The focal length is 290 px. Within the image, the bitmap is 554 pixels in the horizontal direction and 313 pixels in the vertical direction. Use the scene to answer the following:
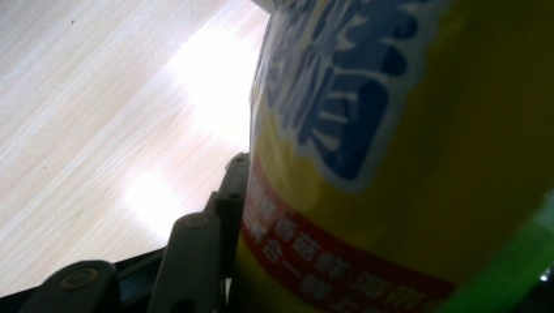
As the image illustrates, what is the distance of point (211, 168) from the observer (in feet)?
1.269

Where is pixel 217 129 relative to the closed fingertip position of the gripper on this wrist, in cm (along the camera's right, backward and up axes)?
(-7.7, -21.7, 3.7)

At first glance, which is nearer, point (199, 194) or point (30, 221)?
point (30, 221)

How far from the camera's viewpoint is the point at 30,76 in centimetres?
16.2

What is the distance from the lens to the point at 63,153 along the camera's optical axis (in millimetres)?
210

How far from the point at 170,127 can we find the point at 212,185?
172 mm

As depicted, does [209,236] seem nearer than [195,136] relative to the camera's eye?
Yes

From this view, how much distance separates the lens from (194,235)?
0.077m

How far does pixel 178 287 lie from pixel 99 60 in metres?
0.177

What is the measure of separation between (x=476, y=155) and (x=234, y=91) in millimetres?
273

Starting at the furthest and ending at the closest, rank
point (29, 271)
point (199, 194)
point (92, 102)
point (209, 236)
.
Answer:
point (199, 194) > point (29, 271) > point (92, 102) > point (209, 236)

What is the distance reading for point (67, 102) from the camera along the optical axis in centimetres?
18.6

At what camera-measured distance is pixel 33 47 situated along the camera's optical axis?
0.154 metres

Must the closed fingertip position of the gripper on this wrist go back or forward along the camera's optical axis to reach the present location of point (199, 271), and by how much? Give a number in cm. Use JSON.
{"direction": "back", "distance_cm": 4.6}

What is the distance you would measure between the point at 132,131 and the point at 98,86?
0.054 meters

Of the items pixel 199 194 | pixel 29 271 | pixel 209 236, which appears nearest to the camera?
pixel 209 236

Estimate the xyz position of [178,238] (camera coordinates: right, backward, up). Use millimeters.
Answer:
(-26, -75, -22)

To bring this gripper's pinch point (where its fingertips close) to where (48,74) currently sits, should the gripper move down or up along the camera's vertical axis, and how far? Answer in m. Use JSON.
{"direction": "up", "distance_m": 0.055}

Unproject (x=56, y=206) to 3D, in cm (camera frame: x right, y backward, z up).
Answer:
(-19.0, -24.3, -4.4)

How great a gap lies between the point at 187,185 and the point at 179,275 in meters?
0.326

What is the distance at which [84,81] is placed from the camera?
0.603 feet

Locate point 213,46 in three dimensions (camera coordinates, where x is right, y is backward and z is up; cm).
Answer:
(-5.3, -23.8, 9.3)

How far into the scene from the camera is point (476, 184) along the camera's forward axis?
48 millimetres

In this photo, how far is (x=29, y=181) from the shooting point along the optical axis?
20.8 centimetres

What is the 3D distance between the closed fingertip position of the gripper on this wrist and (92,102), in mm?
168

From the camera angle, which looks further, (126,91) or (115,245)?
(115,245)

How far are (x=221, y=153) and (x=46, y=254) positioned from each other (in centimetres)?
20.8
